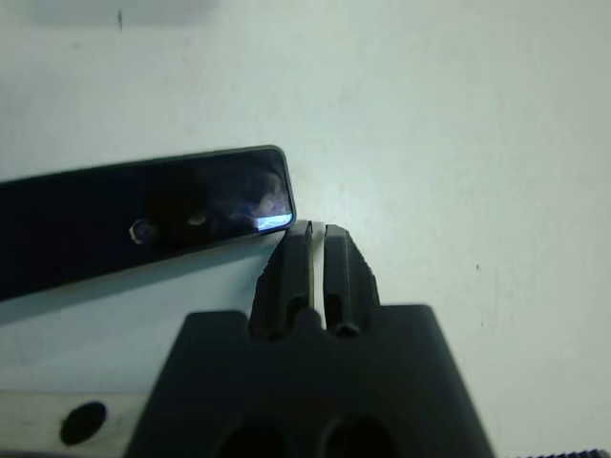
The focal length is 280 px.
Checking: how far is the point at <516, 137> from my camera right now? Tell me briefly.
The depth at the point at <516, 137> is 16.1 cm.
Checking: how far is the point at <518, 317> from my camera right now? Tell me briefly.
The depth at the point at <518, 317> is 16.5 cm.
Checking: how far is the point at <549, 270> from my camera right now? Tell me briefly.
The depth at the point at <549, 270> is 17.0 cm.
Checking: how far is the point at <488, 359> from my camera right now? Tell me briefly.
The depth at the point at <488, 359> is 16.0 cm.
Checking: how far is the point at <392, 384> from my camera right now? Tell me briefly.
The depth at the point at <392, 384> is 5.0 cm.
